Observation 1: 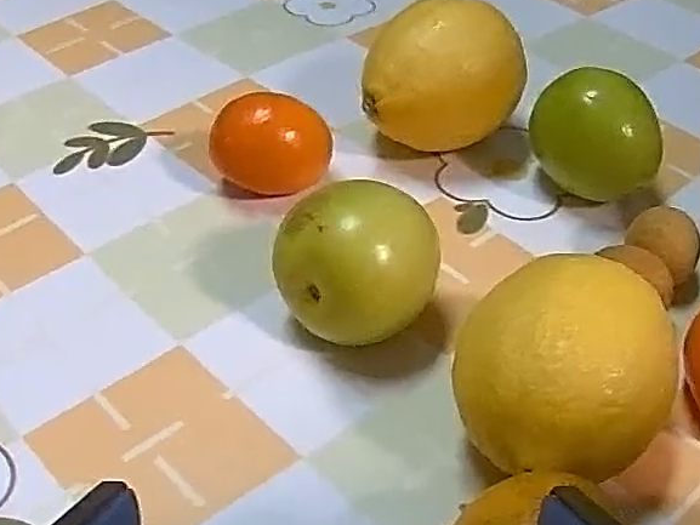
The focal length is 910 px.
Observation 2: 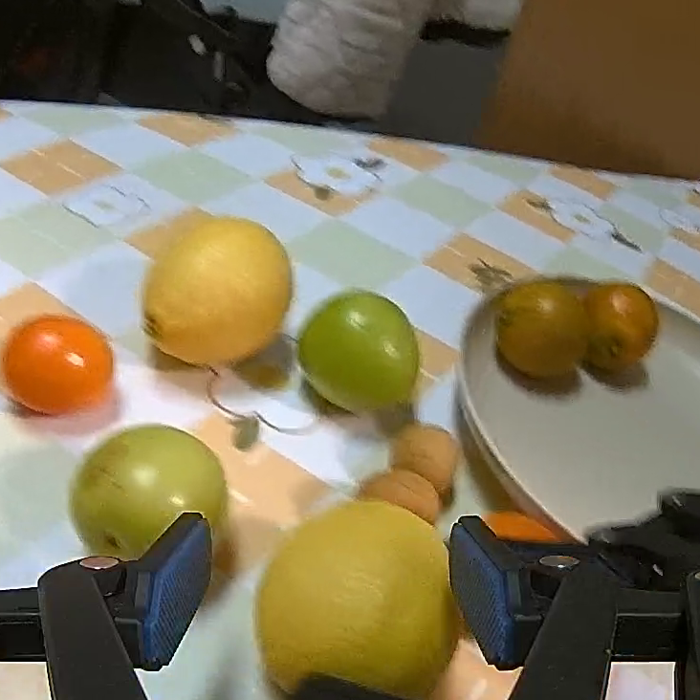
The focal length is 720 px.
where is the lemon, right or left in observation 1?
right
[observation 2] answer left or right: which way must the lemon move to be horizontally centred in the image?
right
